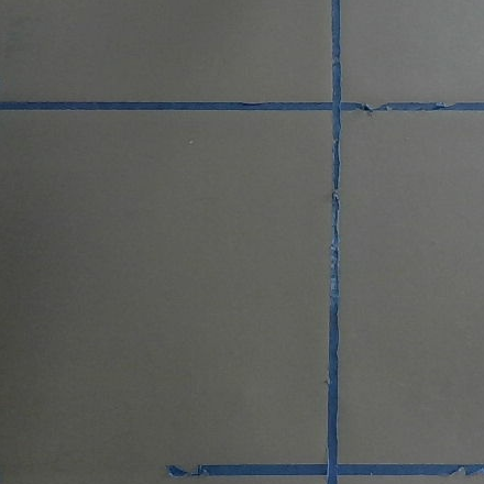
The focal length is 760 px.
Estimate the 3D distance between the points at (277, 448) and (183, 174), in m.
0.318
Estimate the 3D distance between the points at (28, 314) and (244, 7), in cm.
43.9
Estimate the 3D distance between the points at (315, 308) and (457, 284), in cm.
15.5
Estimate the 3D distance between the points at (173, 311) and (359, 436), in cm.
23.6
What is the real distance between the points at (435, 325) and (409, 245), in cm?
9.1
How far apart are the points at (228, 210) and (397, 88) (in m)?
0.246
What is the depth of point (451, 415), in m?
0.775
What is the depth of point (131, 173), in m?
0.867
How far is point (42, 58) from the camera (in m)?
0.919
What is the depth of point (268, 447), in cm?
76.4
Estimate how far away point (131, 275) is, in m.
0.824
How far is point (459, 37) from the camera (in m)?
0.933
